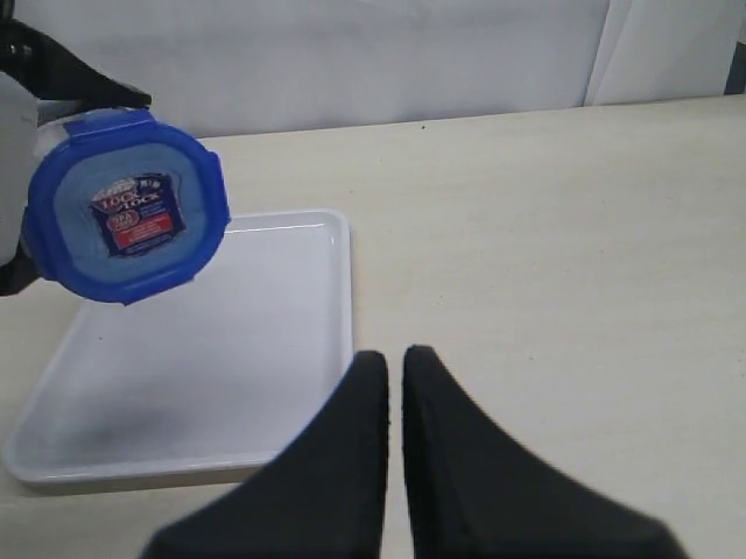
How wide does the blue lid measure?
Answer: About 0.083 m
The blue lid is how far from the camera?
Answer: About 0.250 m
